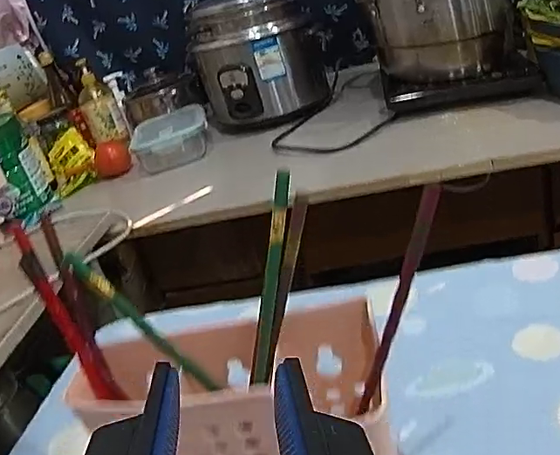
I want to know how far pixel <470, 141> is from the camera.
a) 739 mm
b) 497 mm
Answer:
a)
I'd like the distance from the camera to pixel <194, 235>.
a) 927 mm
b) 1428 mm
Answer:
a)
Would you say pixel <243, 415> is behind pixel <2, 131>, depth-wise, from the camera's view?
a) Yes
b) No
Answer:
b)
